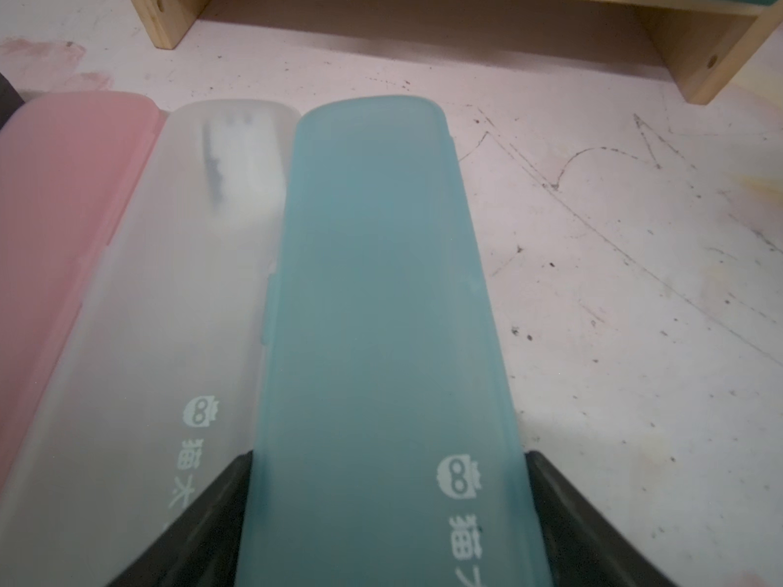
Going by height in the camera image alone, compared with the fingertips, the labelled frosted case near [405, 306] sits higher.
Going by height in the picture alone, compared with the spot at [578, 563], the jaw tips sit higher.
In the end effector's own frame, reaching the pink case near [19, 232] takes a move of 169 millimeters left, 40 millimeters up and 82 millimeters forward.
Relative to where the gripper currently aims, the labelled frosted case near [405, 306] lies 6 millimeters right and 32 millimeters up.
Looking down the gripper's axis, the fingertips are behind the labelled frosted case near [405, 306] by 34 millimeters.
